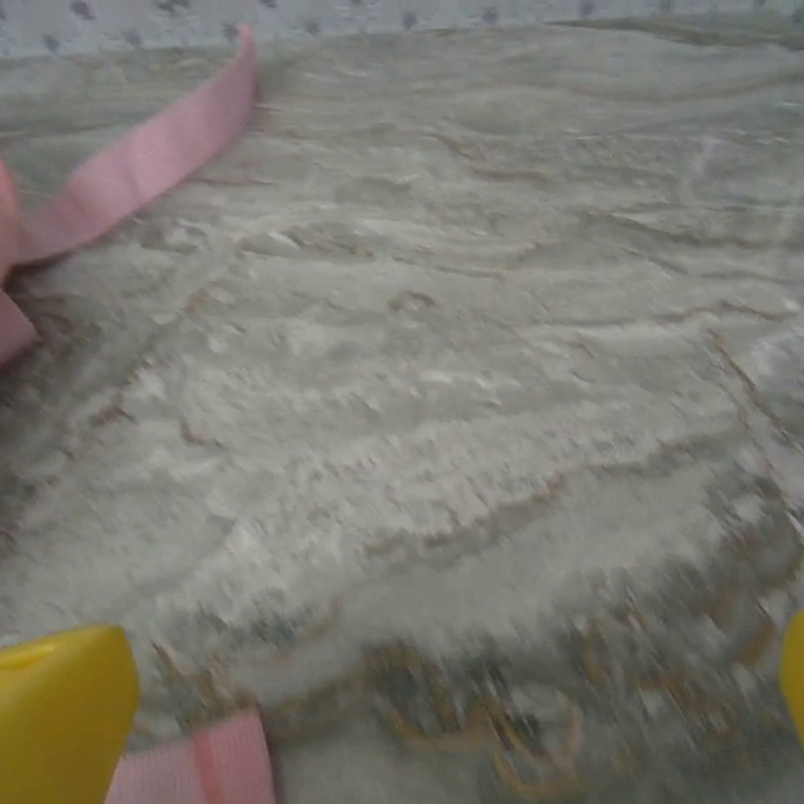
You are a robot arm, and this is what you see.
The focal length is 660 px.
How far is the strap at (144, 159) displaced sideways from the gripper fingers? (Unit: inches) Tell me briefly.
5.0 in to the left.

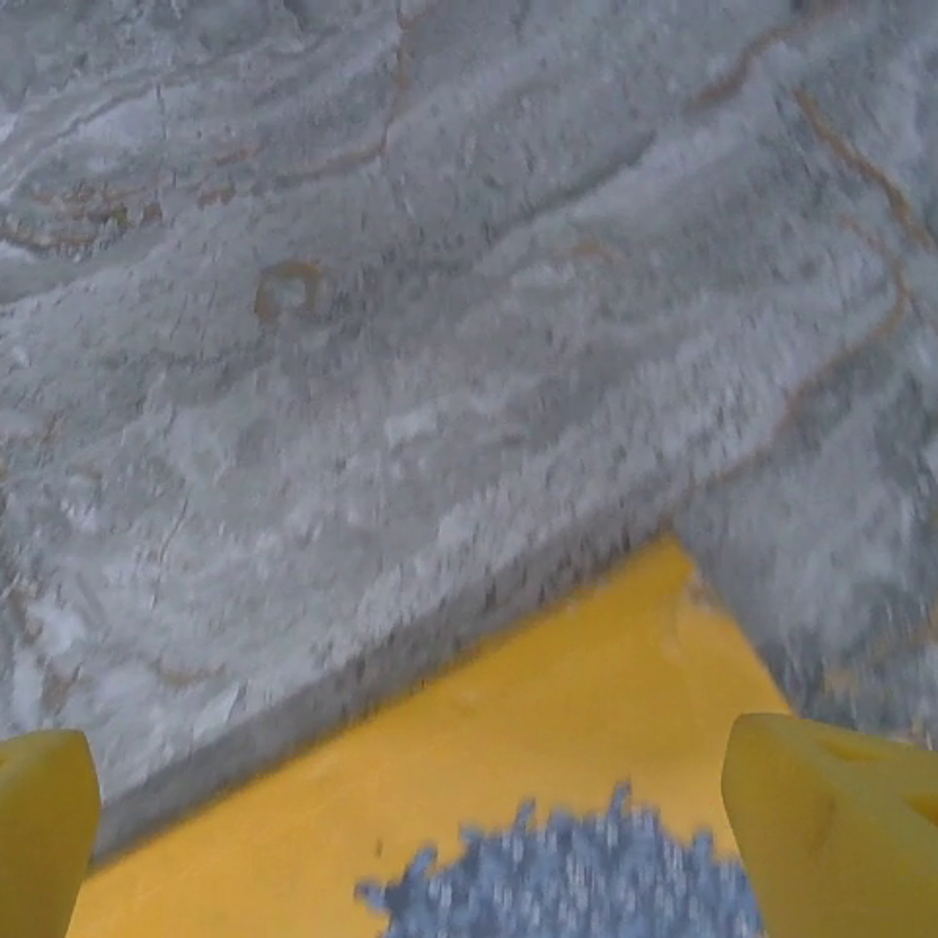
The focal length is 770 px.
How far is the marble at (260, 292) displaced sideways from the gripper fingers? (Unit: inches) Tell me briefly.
1.1 in to the left.

